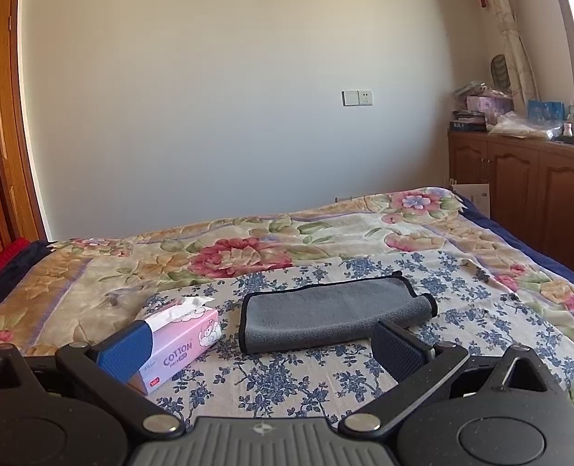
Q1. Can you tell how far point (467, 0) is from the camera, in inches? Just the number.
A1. 63.0

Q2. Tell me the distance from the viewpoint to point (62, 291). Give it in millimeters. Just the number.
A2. 662

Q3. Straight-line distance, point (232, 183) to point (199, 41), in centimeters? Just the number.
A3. 80.4

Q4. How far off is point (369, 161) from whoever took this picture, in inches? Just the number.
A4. 73.4

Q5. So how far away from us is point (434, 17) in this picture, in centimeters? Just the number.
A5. 163.3

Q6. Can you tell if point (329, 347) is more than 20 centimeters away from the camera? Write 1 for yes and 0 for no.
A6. 1

